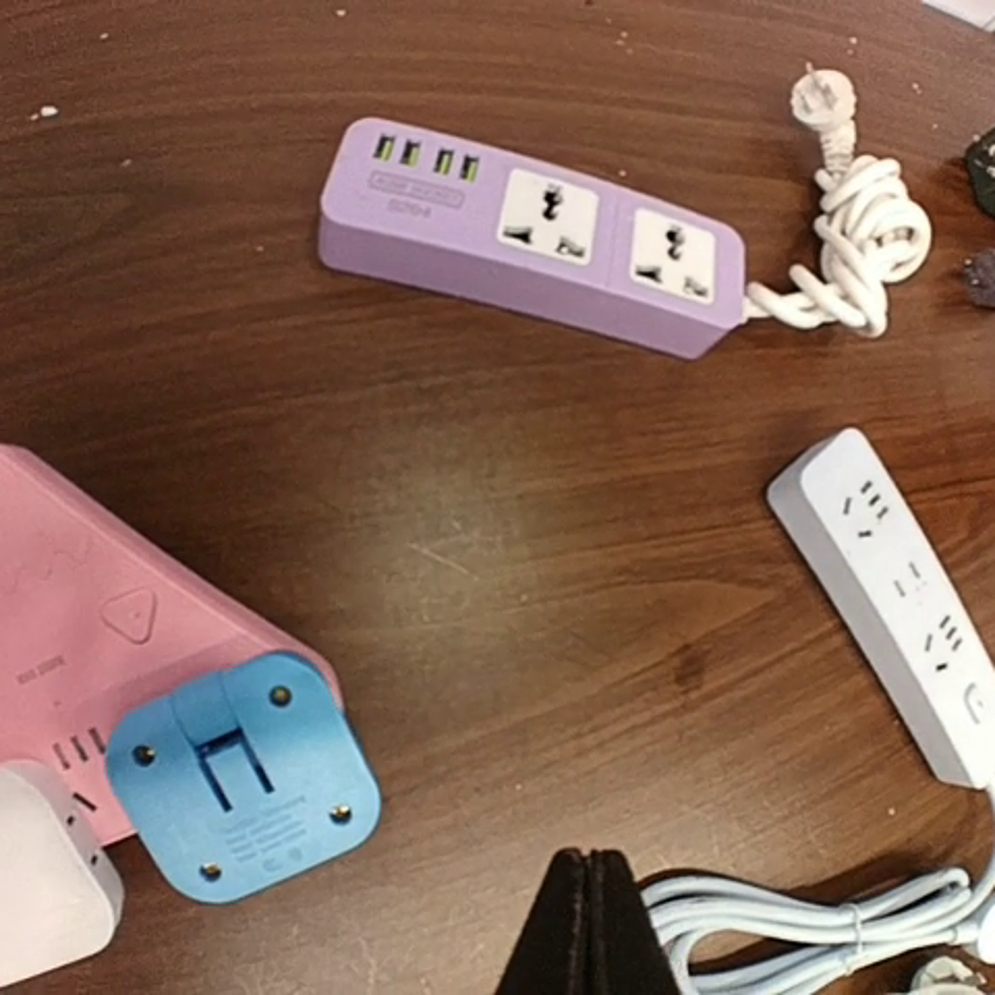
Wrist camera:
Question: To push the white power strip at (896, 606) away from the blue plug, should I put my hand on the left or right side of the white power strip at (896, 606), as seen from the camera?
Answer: left

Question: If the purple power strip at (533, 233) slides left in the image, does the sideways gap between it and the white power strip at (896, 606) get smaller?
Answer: no

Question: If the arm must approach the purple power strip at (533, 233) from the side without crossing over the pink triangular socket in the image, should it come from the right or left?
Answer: right

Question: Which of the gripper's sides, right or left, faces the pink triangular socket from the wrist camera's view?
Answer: left

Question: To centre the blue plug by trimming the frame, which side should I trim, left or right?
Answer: right

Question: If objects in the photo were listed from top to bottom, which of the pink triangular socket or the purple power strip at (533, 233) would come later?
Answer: the pink triangular socket

